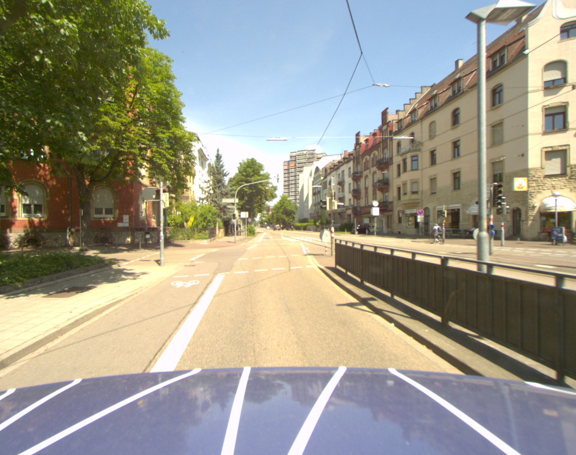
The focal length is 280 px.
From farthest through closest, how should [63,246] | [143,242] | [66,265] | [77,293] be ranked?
[143,242]
[63,246]
[66,265]
[77,293]

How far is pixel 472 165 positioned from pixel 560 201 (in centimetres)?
794

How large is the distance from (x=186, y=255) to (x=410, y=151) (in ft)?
115

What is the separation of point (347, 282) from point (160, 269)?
24.4 ft

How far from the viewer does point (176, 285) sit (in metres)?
8.25

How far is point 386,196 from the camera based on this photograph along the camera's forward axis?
49579mm

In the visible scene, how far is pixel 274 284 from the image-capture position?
8952 mm

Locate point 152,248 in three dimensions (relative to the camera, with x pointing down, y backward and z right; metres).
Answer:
(1.52, -18.95, -9.77)

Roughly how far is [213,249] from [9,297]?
48.8 ft

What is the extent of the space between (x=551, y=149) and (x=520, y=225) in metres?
6.20

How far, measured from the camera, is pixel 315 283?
914 centimetres

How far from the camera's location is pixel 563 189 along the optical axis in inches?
989

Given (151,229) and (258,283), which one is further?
(151,229)

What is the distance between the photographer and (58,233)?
18005 mm

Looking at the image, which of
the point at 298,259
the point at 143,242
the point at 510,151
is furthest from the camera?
the point at 510,151

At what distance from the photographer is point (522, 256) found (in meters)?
18.0

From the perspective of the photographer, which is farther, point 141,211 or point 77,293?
point 141,211

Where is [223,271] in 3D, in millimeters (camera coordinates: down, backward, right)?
(1720, -10670, -2558)

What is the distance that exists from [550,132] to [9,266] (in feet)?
131

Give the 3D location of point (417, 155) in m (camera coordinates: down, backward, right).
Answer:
(-9.31, -39.74, 16.41)

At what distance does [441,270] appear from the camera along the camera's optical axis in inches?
470

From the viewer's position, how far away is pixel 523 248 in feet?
78.4

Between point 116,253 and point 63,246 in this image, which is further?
point 63,246
